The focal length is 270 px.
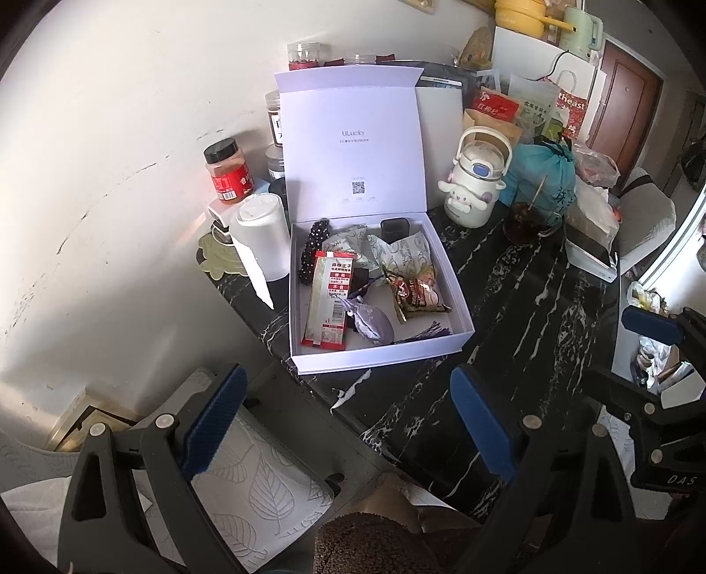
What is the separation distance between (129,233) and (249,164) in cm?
27.0

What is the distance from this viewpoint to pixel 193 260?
1.655 feet

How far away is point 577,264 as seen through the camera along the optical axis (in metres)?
0.438

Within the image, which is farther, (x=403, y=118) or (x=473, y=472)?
(x=403, y=118)

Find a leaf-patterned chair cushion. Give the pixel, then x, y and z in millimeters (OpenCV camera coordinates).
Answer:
(265, 477), at (-190, 431, 480)

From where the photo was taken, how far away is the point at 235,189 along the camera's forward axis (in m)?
0.420

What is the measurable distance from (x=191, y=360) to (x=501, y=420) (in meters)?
0.769

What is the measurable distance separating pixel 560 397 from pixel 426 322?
0.845 feet

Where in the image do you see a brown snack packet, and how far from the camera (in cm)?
(417, 294), 35.6 cm

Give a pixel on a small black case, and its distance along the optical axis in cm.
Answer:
(395, 228), 42.9 cm

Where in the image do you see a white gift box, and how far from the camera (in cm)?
[459, 318], 34.7 cm

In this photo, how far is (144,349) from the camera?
49.9 centimetres

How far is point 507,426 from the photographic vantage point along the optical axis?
0.223ft

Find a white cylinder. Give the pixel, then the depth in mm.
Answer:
[260,239], 350 mm

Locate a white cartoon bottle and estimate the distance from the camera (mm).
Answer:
(479,179), 399 mm

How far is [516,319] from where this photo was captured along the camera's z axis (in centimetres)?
38.2

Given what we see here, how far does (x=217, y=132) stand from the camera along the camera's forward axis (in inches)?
15.17

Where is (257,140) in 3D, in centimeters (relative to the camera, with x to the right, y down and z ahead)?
(-18.1, -28.1, 45.6)

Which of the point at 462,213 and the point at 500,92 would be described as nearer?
the point at 462,213

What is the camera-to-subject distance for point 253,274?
0.354 meters

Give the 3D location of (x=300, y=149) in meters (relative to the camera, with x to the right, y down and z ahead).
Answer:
(-0.078, -0.213, 0.387)

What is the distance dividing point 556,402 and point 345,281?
1.238 feet
